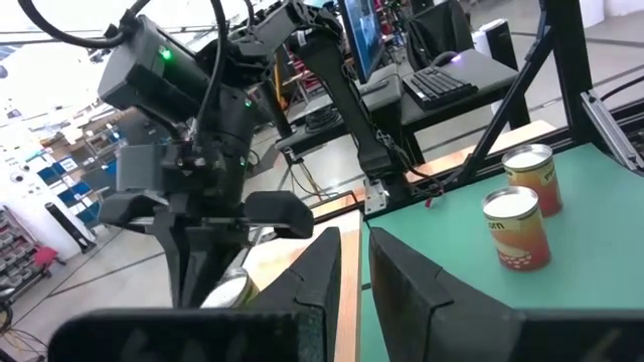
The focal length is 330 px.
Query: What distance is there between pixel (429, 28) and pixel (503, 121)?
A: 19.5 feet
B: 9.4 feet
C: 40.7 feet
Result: B
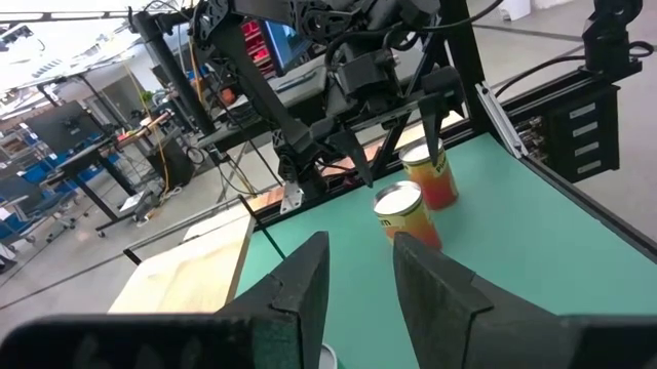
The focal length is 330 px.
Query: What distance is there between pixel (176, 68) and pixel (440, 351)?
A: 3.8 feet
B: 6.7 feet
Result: A
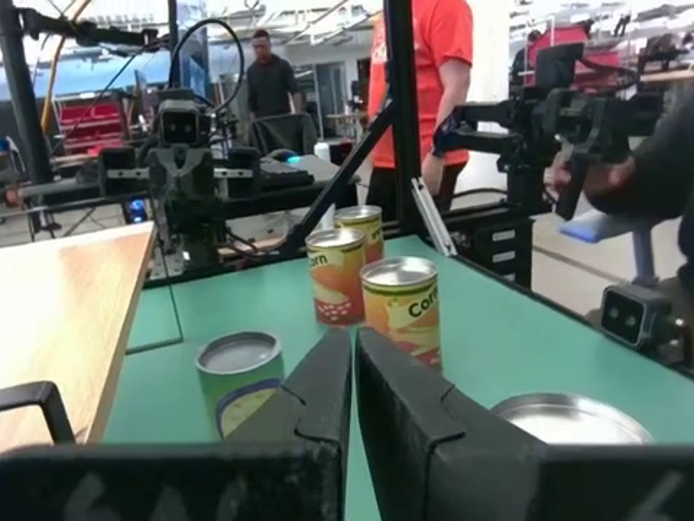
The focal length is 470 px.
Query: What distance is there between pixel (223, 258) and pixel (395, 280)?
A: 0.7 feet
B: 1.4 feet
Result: B
